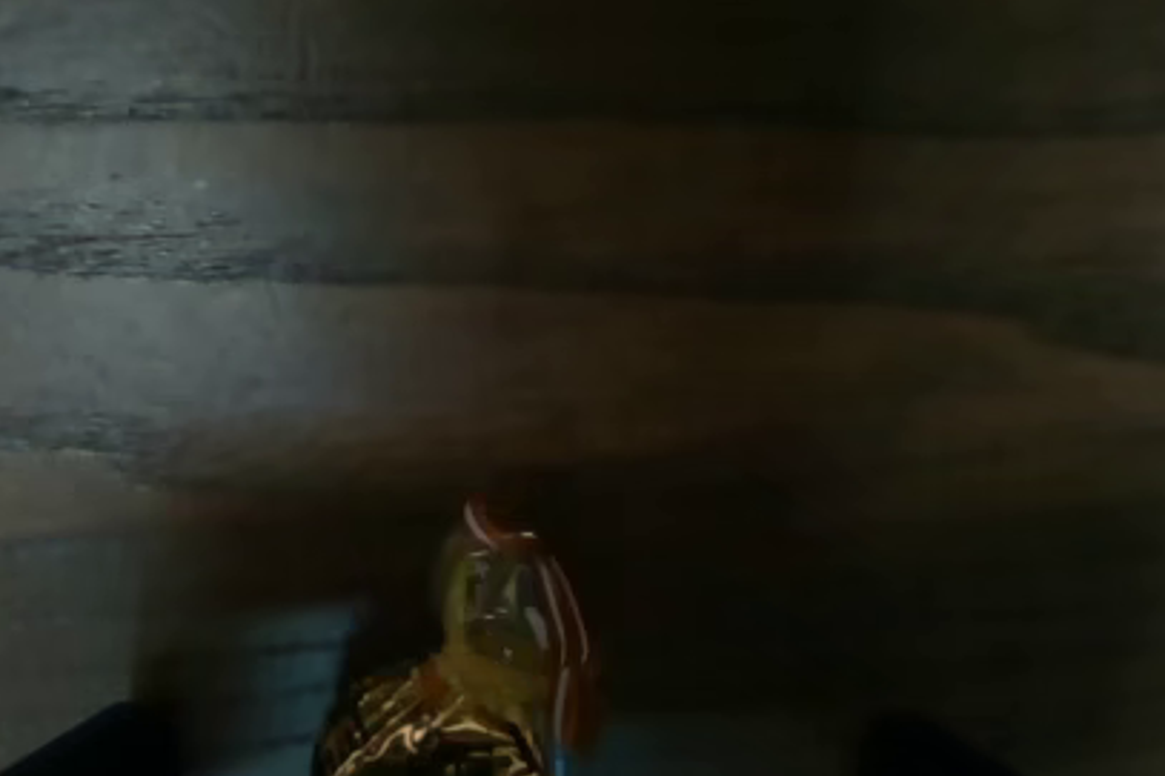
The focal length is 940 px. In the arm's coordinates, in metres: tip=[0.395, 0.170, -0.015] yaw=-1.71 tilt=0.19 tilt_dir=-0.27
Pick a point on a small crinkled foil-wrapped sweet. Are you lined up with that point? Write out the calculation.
Small crinkled foil-wrapped sweet: at (453, 731)
Spot straight below the gripper: (530, 709)
Offset right in the picture ~ -0.007 m
Offset up in the picture ~ 0.007 m, after correcting for the viewing angle (in raw pixels, the point is below the landing spot)
Picture right, in the arm's axes = (cos(yaw), sin(yaw)) = (cos(-1.71), sin(-1.71)) = (-0.139, -0.990)
Picture up, in the arm's axes = (-sin(yaw), cos(yaw)) = (0.990, -0.139)
Move = offset right * picture right + offset up * picture up = -0.007 * (-0.139, -0.990) + 0.007 * (0.990, -0.139) = (0.008, 0.006) m
Goal = tip + move = (0.395, 0.170) + (0.008, 0.006) = (0.403, 0.176) m
Length of the move = sqrt(0.008**2 + 0.006**2) = 0.010 m
Lined up (within 0.02 m)? 0.010 < 0.02, so yes
